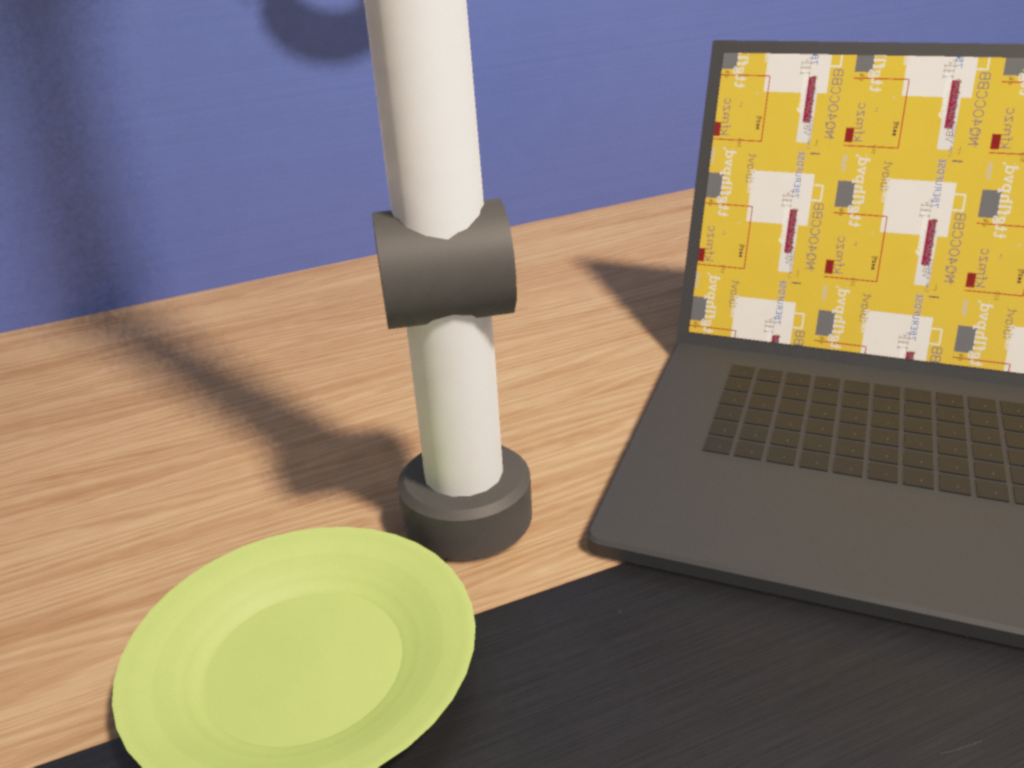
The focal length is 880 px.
camera to the plate @ (296, 655) distance pls
Give it in m. No need to be exact. Reply in plain English.
Answer:
Estimated at 0.43 metres.
Any idea how far the surface at (842, 397) is from the surface at (718, 546)? Give it in m. No need to be exact. Reply in plain English.
Answer:
About 0.18 metres apart.
Estimate depth: the surface at (403, 394). Give it in m. No need to be exact. Reply in plain English.
Answer:
Roughly 0.64 metres from the viewpoint.
Between the surface at (842, 397) and the surface at (672, 282), which is at greater depth? Reply in plain English.
Answer:
The surface at (672, 282) is farther.
What's the range from the camera to the surface at (426, 504)? Give it in m. No need to be exact. Reply in plain English.
Answer:
Estimated at 0.47 metres.
What is the Euclidean distance between the surface at (426, 504) and the plate @ (296, 655)? Give it in m. No need to be exact. Reply in plain English.
Answer:
0.10 metres or so.
